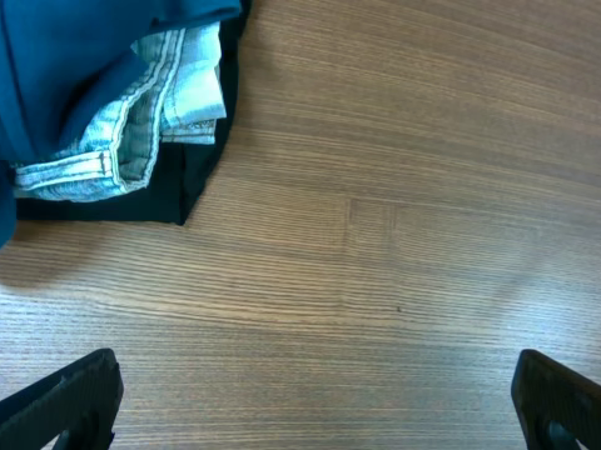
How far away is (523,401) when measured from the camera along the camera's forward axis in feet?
0.29

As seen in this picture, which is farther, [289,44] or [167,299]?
[289,44]

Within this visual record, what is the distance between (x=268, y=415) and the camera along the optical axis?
0.26 metres

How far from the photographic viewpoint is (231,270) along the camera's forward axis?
27.4cm

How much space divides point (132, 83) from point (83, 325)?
14.5 cm

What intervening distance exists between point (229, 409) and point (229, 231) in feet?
0.37

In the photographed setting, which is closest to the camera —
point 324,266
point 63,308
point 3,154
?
point 3,154

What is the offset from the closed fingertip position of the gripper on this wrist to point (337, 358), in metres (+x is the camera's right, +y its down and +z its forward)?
(0.022, 0.057, 0.182)

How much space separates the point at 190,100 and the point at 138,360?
158 mm

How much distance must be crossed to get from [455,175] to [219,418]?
25.1 cm

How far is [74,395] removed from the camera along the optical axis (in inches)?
3.13

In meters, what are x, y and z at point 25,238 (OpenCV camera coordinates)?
(-0.166, 0.008, 0.252)

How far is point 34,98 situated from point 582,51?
18.41 inches

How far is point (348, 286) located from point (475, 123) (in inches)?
7.28

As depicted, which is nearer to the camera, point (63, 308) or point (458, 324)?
point (63, 308)

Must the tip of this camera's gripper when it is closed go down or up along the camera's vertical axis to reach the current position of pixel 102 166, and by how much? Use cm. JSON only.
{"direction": "up", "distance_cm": 6.1}

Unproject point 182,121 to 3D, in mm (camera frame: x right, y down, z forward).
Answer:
(-67, -59, 235)

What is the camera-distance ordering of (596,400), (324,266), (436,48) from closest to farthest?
(596,400) → (324,266) → (436,48)

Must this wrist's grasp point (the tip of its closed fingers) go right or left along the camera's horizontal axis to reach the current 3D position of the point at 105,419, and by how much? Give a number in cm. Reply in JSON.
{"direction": "left", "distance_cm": 4.6}

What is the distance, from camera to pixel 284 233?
28.7 cm

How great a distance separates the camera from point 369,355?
282 mm

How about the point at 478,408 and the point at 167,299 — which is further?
the point at 478,408

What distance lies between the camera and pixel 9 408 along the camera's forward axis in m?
0.07

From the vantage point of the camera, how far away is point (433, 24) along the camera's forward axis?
1.168 ft

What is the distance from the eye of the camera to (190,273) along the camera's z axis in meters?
0.27

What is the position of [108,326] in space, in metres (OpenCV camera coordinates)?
(-0.117, 0.062, 0.252)

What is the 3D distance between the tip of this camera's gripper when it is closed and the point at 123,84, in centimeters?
18.0
